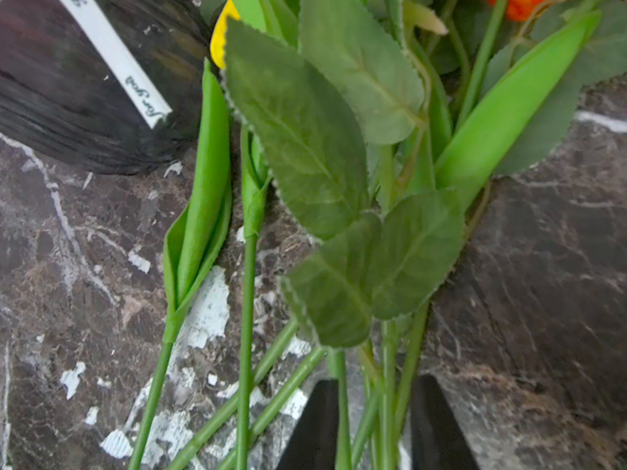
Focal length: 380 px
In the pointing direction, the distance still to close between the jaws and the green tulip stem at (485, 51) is 9 centimeters.
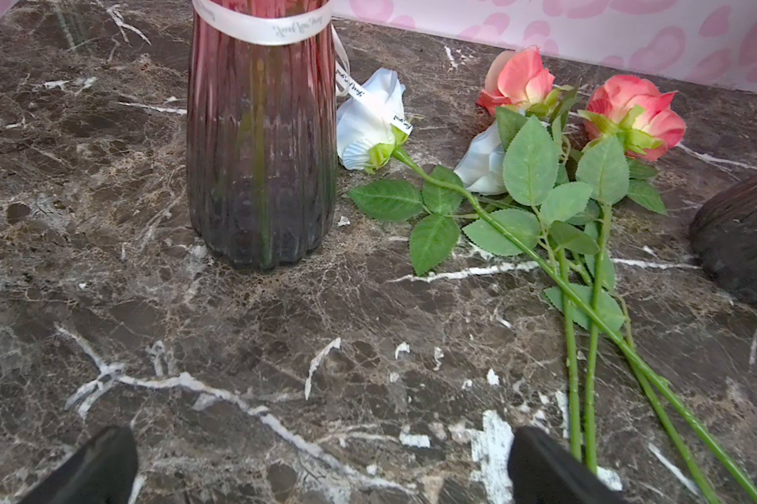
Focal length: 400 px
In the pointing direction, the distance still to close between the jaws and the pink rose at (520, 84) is 33 centimeters.
